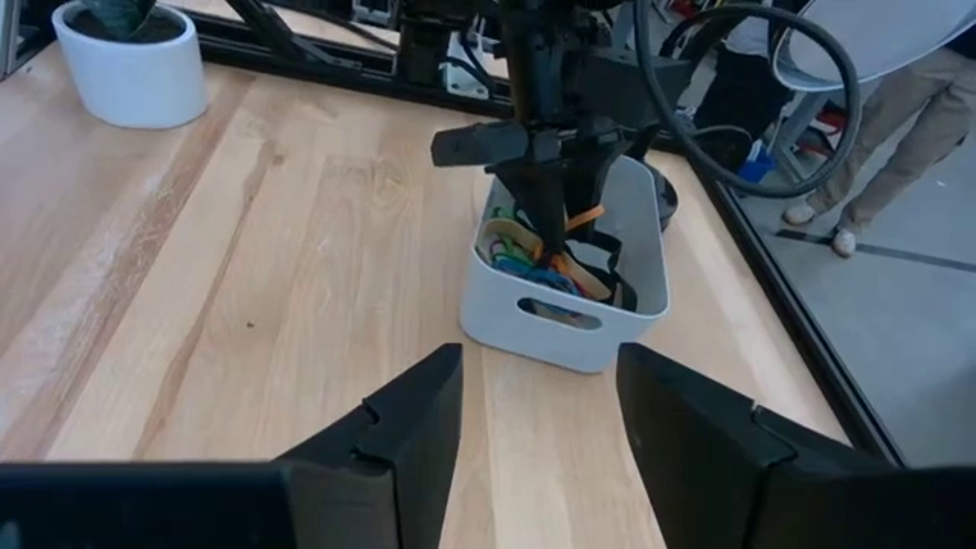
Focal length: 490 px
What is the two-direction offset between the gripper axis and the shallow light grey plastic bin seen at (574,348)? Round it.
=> Right 5cm / down 11cm
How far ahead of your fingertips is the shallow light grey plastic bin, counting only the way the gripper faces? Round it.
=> 21cm
